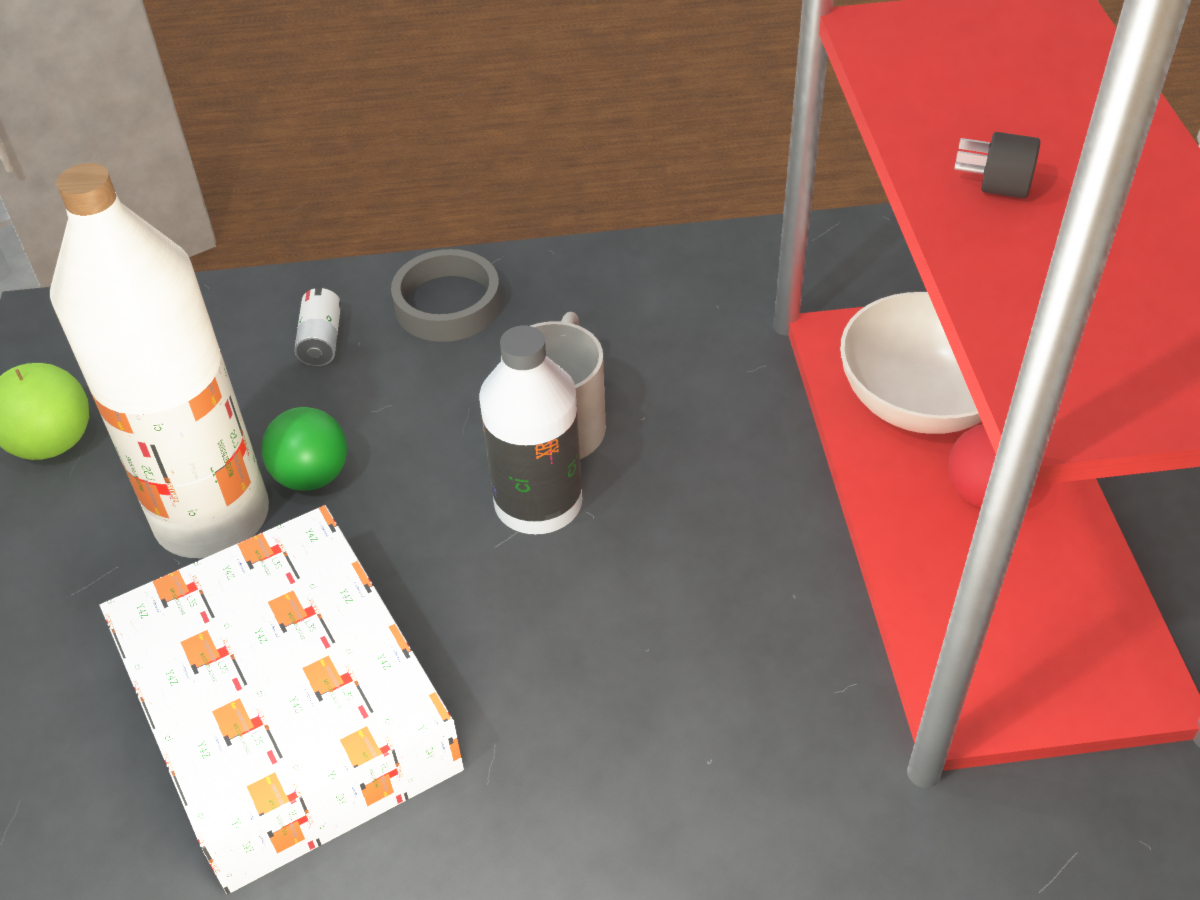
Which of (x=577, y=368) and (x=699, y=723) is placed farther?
(x=577, y=368)

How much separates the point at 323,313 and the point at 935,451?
0.508m

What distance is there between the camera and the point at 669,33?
3199 mm

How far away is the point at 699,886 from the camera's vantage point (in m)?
0.827

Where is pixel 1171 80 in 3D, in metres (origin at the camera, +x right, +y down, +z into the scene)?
(1.263, -0.816, 3.012)

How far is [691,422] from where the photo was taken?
1.082m

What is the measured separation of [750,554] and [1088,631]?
0.237m

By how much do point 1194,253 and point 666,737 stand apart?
17.14 inches

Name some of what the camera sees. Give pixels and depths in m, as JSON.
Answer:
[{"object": "box", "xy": [281, 695], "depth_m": 0.851}, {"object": "ball", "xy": [304, 448], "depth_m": 1.001}]

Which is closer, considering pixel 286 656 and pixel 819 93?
pixel 286 656

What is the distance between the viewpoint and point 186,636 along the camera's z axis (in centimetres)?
88.3

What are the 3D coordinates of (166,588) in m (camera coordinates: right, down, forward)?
(-0.289, 0.092, 0.909)

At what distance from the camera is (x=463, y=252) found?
1.192 m

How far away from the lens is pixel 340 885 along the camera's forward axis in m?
0.834

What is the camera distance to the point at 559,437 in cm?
94.3

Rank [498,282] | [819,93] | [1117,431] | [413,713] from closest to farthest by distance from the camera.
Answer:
[1117,431]
[413,713]
[819,93]
[498,282]

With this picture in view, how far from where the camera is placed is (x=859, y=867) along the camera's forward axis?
0.832 meters

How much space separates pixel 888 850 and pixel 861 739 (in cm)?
7.7
